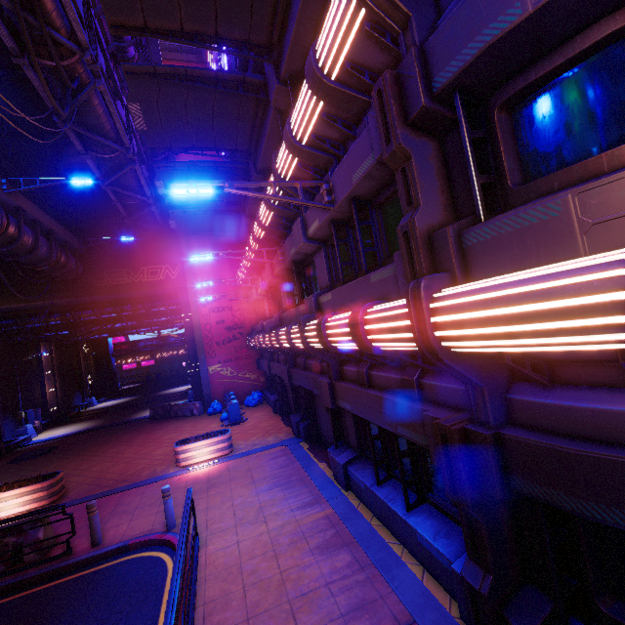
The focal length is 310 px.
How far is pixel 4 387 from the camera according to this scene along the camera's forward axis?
23047 millimetres

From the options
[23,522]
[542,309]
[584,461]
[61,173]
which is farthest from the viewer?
[61,173]

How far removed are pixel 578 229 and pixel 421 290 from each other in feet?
4.78

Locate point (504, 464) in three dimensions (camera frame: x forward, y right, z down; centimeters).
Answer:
(358, 220, 174)

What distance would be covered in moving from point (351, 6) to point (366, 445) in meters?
9.03

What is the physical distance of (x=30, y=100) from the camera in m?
16.7

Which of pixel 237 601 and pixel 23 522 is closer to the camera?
pixel 237 601

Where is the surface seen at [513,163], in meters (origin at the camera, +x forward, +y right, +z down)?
(3.71, 2.38, -1.77)

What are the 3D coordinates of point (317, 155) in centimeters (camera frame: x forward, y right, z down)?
(736, 13, -369)

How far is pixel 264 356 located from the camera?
21500mm

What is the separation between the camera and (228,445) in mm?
12797

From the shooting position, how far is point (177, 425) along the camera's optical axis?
1941cm

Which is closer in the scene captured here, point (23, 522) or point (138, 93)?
point (23, 522)

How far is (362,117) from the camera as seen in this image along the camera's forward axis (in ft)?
19.6

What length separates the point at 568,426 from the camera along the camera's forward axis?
3.18 m

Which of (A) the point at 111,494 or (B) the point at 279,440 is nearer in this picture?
(A) the point at 111,494

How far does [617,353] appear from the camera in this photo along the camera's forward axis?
7.87ft

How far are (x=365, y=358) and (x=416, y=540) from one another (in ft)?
11.1

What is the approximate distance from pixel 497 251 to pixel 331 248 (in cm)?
583

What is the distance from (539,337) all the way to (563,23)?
298cm

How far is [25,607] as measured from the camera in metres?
6.50

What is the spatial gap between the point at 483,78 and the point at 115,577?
11.1 meters

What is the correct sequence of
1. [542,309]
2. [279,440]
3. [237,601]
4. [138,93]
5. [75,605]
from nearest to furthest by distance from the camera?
[542,309]
[237,601]
[75,605]
[138,93]
[279,440]
